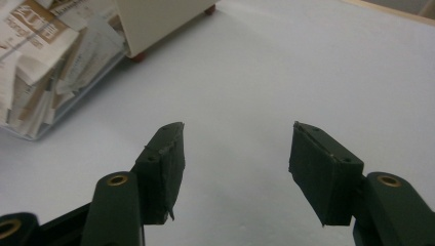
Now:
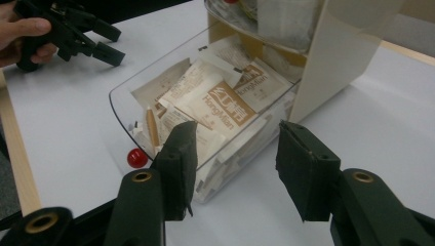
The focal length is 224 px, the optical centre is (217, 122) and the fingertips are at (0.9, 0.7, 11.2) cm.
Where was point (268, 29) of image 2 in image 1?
out of view
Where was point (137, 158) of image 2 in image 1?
out of view
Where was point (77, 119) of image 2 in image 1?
out of view
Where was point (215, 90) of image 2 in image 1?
[19, 9]
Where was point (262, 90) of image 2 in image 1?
[87, 8]
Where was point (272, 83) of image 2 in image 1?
[101, 1]
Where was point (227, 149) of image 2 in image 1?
[37, 70]
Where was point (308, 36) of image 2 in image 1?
out of view
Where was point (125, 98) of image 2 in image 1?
out of view
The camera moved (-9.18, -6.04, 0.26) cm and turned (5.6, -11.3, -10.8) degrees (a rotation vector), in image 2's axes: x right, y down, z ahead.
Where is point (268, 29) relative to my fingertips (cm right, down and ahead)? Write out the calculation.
Match in image 1: out of view, so can't triangulate
Depth ≈ 16.1 cm
Right of the camera = (x - centre x) * depth / focal length = (268 - 217) * 16.1 / 224 = 3.7 cm
Down from the camera = (y - centre y) * depth / focal length = (29 - 122) * 16.1 / 224 = -6.7 cm
Offset = (right, down, depth) - fingertips = (3.7, -6.7, 16.1) - (0.9, 0.7, 11.2) = (2.8, -7.4, 4.9) cm
Would the fingertips close on that exact spot? no
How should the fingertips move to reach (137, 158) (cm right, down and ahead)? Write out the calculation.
Match in image 1: out of view, so can't triangulate
Depth ≈ 18.3 cm
Right of the camera = (x - centre x) * depth / focal length = (137 - 217) * 18.3 / 224 = -6.5 cm
Down from the camera = (y - centre y) * depth / focal length = (158 - 122) * 18.3 / 224 = 2.9 cm
Offset = (right, down, depth) - fingertips = (-6.5, 2.9, 18.3) - (0.9, 0.7, 11.2) = (-7.4, 2.2, 7.1) cm
Would the fingertips close on that exact spot? no
